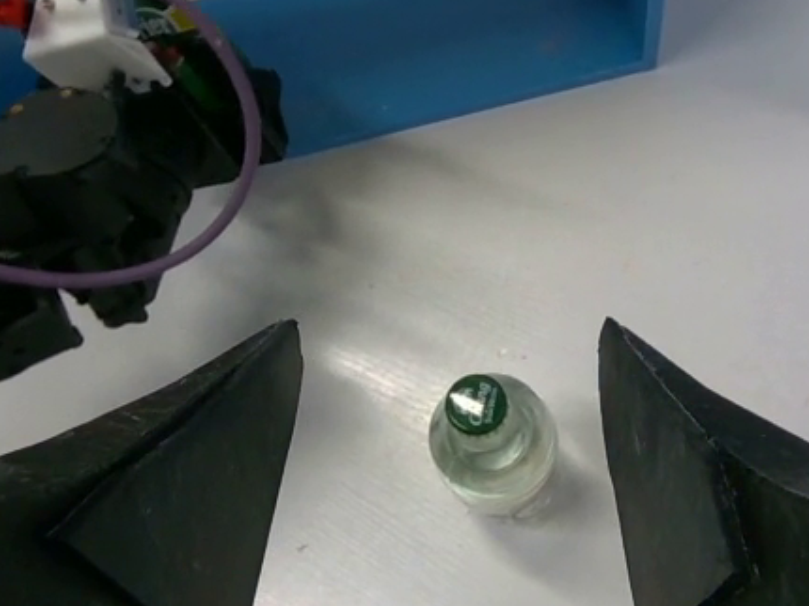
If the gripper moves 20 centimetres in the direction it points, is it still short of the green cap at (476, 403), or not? No.
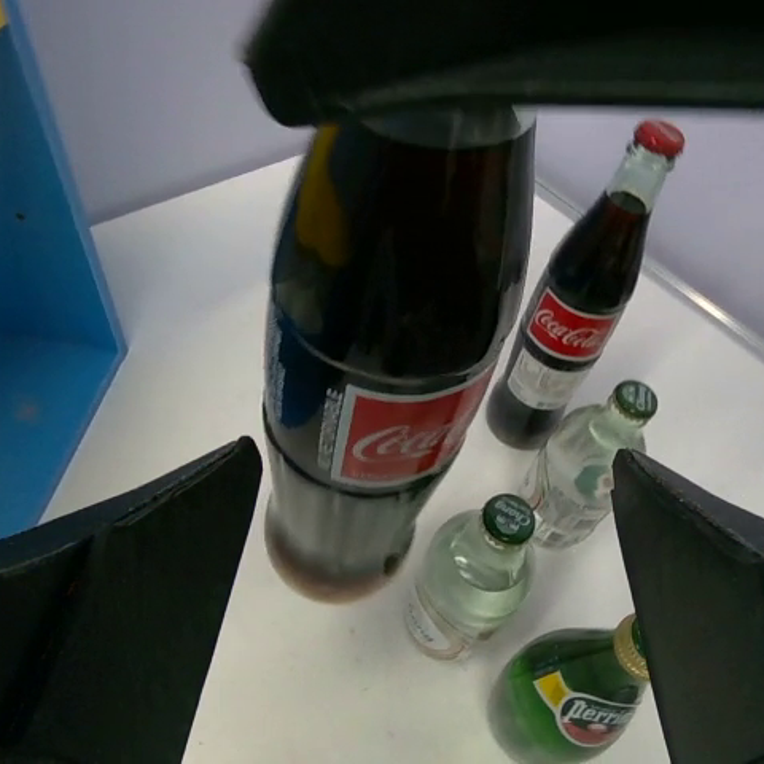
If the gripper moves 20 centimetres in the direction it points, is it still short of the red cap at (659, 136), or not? Yes.
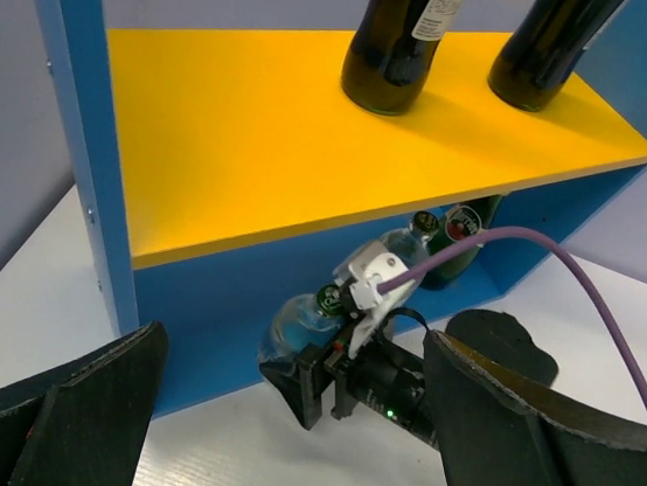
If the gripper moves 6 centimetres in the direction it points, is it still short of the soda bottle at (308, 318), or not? Yes.
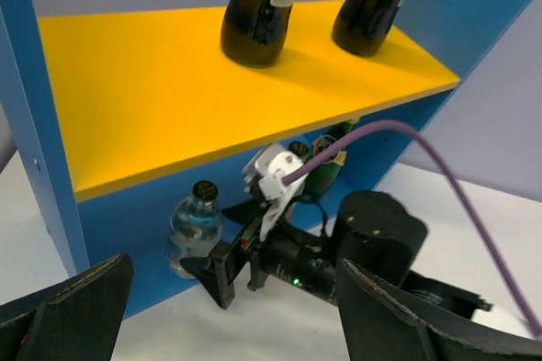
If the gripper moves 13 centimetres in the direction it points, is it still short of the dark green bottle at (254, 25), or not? Yes.
